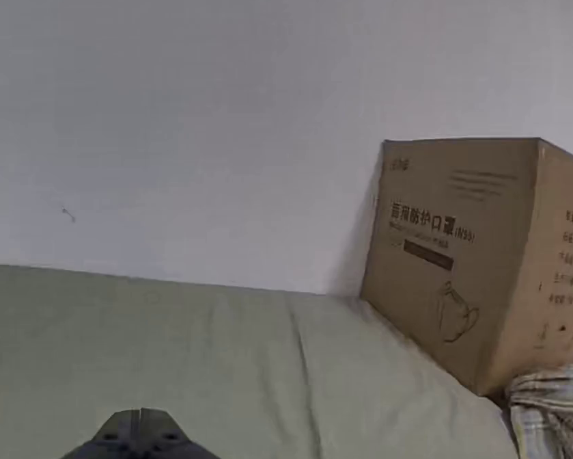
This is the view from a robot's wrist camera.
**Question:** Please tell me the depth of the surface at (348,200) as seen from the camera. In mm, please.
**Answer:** 1213 mm

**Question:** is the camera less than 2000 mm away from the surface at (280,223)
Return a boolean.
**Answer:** true

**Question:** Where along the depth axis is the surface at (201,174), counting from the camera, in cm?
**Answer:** 105.9 cm

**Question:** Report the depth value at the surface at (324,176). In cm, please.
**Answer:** 117.5 cm

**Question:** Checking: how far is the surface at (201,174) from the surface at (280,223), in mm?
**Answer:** 270 mm

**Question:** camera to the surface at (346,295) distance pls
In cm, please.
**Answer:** 124.8 cm

